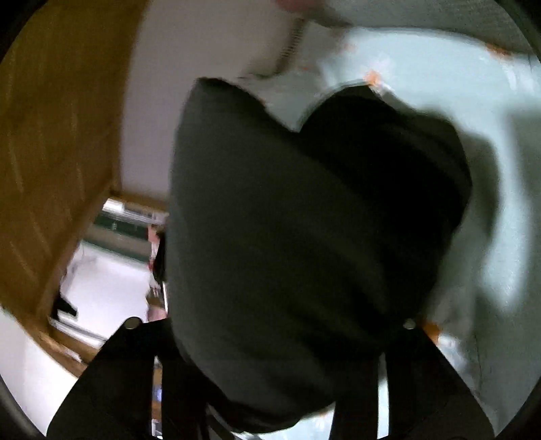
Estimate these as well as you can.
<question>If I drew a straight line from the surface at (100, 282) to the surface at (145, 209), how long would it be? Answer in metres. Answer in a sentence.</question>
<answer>The estimated distance from the surface at (145, 209) to the surface at (100, 282) is 1.43 m.</answer>
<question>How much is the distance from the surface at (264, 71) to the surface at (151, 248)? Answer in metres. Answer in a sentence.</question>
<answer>Going straight from the surface at (264, 71) to the surface at (151, 248) covers 1.84 m.</answer>
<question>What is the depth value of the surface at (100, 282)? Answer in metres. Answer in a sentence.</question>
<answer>The estimated depth of the surface at (100, 282) from the camera is 1.77 m.</answer>
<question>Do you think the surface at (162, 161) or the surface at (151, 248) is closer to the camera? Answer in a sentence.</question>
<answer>For the surface at (162, 161) versus the surface at (151, 248), closer to the camera is the surface at (162, 161).</answer>
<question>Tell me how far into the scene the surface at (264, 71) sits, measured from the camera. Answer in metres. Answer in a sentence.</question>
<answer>Along the camera's viewing axis, the surface at (264, 71) is 0.87 m out.</answer>
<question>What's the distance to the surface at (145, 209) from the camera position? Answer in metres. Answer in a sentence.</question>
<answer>Relative to the camera, the surface at (145, 209) sits at a depth of 1.34 m.</answer>
